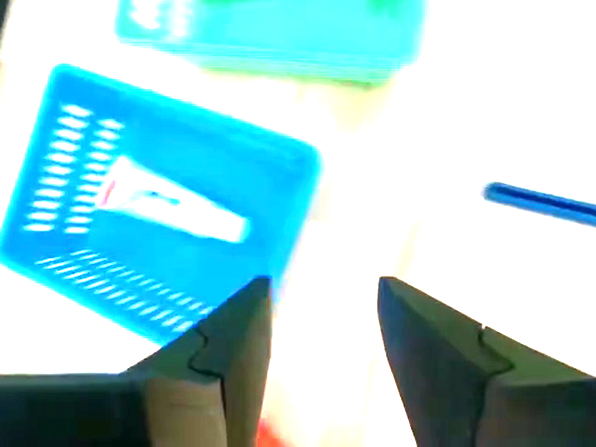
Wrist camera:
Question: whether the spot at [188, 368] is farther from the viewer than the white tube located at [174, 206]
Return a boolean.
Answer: False

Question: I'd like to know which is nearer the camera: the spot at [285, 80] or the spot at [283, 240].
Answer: The spot at [283, 240].

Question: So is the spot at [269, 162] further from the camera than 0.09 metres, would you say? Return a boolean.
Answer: True

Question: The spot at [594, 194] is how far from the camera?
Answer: Approximately 0.206 metres.

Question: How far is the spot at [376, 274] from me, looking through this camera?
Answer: Approximately 0.227 metres.

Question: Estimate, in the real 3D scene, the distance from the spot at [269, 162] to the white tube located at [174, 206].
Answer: Approximately 0.060 metres.

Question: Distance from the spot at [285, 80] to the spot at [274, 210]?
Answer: Approximately 0.078 metres.

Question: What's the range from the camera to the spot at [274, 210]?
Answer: Approximately 0.236 metres.

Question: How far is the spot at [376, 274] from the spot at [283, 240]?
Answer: Approximately 0.070 metres.

